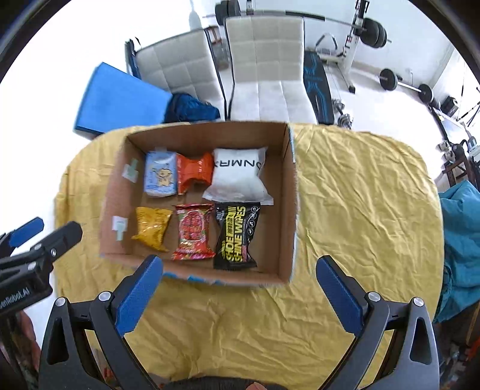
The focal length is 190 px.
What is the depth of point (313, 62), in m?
1.21
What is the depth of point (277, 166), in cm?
36.8
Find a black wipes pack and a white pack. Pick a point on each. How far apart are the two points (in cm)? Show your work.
Black wipes pack: at (237, 237), depth ≈ 31.6 cm
White pack: at (240, 177), depth ≈ 31.2 cm
Offset across the image ≈ 10.3 cm
Depth offset = 31.6 - 31.2 = 0.4 cm
Total distance = √(offset across the image² + depth offset²) = √(10.3² + 0.4²) = 10.3 cm
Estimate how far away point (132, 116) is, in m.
0.61
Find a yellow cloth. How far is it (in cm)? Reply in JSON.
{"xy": [360, 210], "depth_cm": 33.1}
